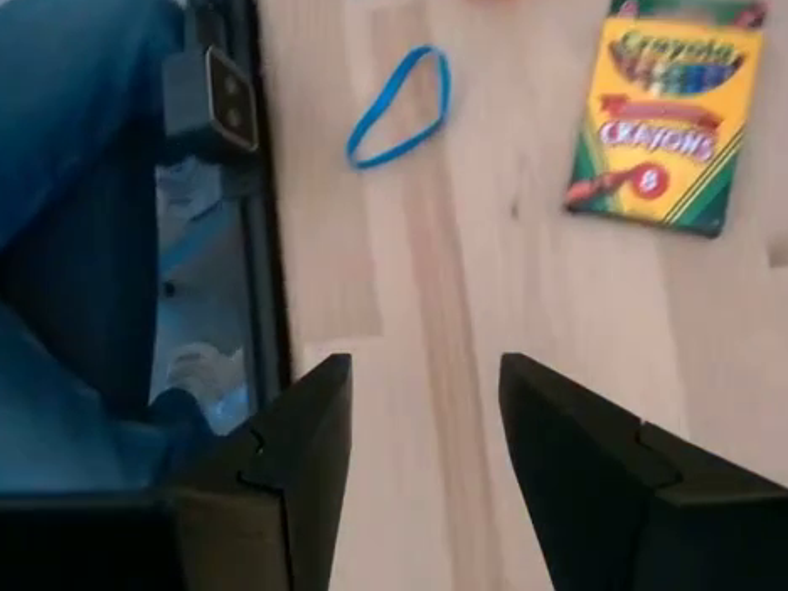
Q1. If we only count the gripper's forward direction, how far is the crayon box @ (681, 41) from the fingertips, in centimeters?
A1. Roughly 19.0 centimeters ahead of the tips.

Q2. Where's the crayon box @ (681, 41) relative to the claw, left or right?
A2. Right, that's it.

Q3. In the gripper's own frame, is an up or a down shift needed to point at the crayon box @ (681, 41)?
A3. Go up.

